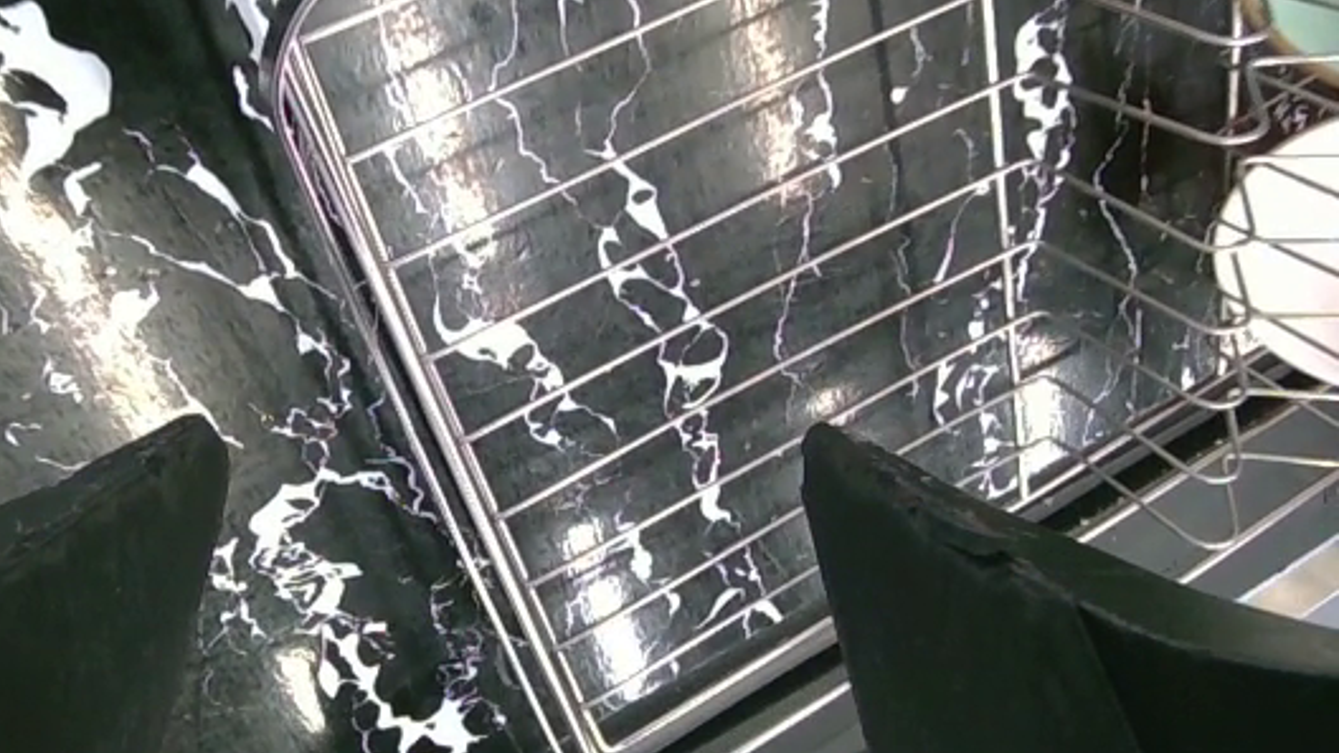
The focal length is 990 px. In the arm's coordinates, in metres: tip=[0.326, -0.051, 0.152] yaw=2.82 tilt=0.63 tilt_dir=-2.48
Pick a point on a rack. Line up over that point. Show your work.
Rack: pixel (731, 330)
Going straight down, the gripper lands at: (334, 220)
Offset right in the picture ≈ 0.133 m
Offset up in the picture ≈ -0.052 m
Picture right, in the arm's axes = (cos(yaw), sin(yaw)) = (cos(2.82), sin(2.82)) = (-0.949, 0.316)
Picture up, in the arm's axes = (-sin(yaw), cos(yaw)) = (-0.316, -0.949)
Move = offset right × picture right + offset up × picture up = 0.133 × (-0.949, 0.316) + (-0.052) × (-0.316, -0.949) = (-0.110, 0.091) m
Goal = tip + move = (0.326, -0.051) + (-0.110, 0.091) = (0.216, 0.040) m
Distance to move = √((-0.110)² + 0.091²) = 0.143 m
Lined up before the move (within 0.02 m)? 0.143 ≥ 0.02, so no
